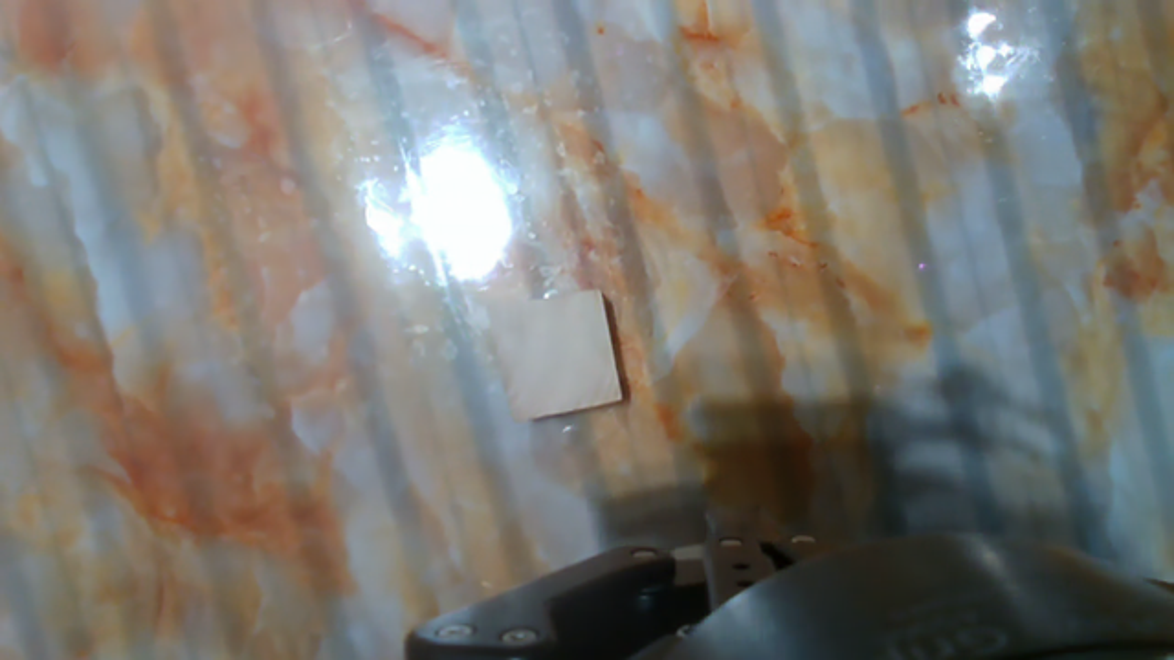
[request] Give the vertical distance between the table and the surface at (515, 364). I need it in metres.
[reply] 0.051
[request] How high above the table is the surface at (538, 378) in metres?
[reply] 0.051
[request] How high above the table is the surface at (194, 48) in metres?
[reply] 0.000
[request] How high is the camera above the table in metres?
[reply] 0.396
